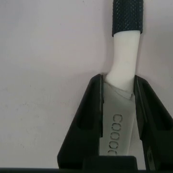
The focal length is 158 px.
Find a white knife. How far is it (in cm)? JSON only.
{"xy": [125, 50], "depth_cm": 12.1}
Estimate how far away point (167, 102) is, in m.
0.143
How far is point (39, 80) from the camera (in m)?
0.137
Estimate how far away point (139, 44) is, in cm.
14.0
